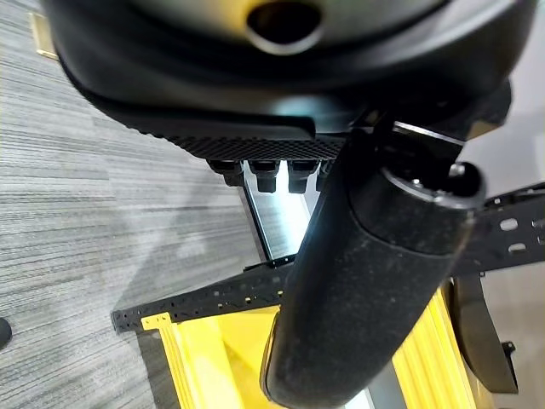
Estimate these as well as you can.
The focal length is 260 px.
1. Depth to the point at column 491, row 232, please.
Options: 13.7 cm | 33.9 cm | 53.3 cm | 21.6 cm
21.6 cm
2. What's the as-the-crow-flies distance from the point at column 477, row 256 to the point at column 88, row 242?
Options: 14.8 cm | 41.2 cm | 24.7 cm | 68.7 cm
68.7 cm
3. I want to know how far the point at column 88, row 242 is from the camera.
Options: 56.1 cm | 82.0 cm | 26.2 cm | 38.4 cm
56.1 cm
